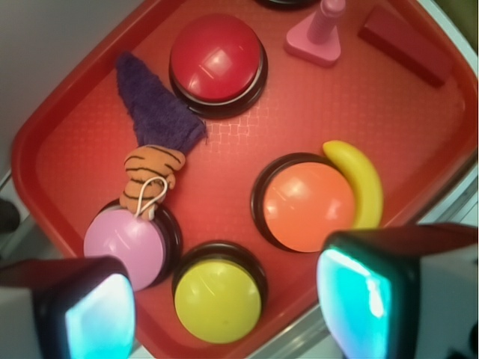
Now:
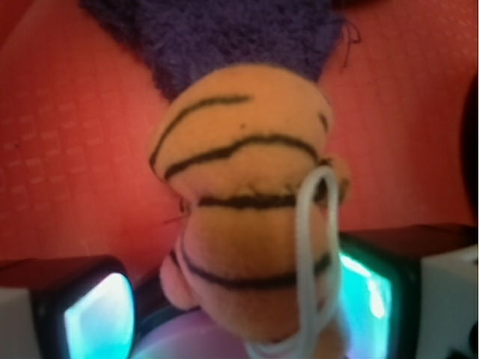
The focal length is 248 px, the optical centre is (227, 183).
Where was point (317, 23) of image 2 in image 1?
[192, 129]
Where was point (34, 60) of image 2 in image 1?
[98, 109]
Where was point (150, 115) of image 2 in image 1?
[134, 143]
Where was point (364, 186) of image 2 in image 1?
[203, 191]
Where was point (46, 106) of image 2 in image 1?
[99, 129]
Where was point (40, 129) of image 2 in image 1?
[95, 136]
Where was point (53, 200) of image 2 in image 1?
[93, 163]
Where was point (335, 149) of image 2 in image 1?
[195, 174]
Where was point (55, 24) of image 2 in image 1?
[108, 97]
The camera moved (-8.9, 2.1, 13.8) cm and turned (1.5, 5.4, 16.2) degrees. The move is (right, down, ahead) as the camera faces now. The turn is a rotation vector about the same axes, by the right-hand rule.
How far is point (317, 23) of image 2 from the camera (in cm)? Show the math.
Same point in image 1: (192, 129)
Lens distortion: too large to triangulate
Estimated depth: about 7.3 cm
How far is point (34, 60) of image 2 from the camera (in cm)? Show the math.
Same point in image 1: (98, 109)
Lens distortion: too large to triangulate
Estimated depth: about 8.4 cm
